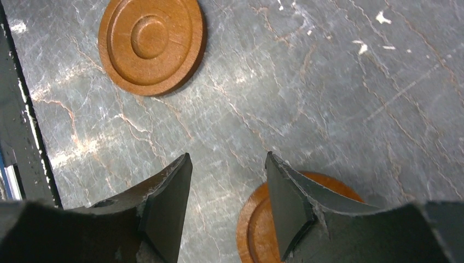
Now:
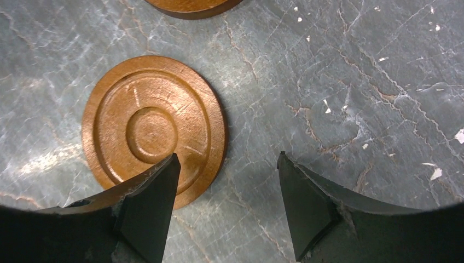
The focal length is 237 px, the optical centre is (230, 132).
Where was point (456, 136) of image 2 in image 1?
[377, 17]
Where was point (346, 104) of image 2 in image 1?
[294, 1]
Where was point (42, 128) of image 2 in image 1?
[69, 45]
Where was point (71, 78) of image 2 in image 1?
[92, 3]
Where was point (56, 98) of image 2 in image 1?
[80, 20]
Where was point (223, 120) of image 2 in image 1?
[202, 19]
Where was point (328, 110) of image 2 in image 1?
[281, 7]
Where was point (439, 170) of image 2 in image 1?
[365, 45]
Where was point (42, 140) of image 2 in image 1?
[68, 54]
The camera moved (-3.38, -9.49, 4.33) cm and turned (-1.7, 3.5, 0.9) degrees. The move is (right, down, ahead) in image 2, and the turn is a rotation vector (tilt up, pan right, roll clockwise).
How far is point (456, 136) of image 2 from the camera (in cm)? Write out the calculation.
Same point in image 1: (377, 17)
Lens distortion: small
Corrected for the turn = (377, 17) rotated by (1.7, -3.5, -0.9) degrees = (358, 10)
Parallax in y = 10 - 136 = -126 px
Pixels from centre = 10 - 132 = -122 px
Depth = (focal length * move down - pixels from centre * move ahead) / parallax = (237 * (-9.49) - (-122) * 4.33) / (-126) = (-2249.13 - (-528.26)) / (-126) = -1720.87 / (-126) = 13.7 cm
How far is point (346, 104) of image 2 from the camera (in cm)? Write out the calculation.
Same point in image 1: (294, 1)
Lens distortion: small
Corrected for the turn = (294, 1) rotated by (1.7, -3.5, -0.9) degrees = (278, -7)
Parallax in y = -7 - 104 = -111 px
Pixels from centre = -7 - 132 = -139 px
Depth = (focal length * move down - pixels from centre * move ahead) / parallax = (237 * (-9.49) - (-139) * 4.33) / (-111) = (-2249.13 - (-601.87)) / (-111) = -1647.26 / (-111) = 14.8 cm
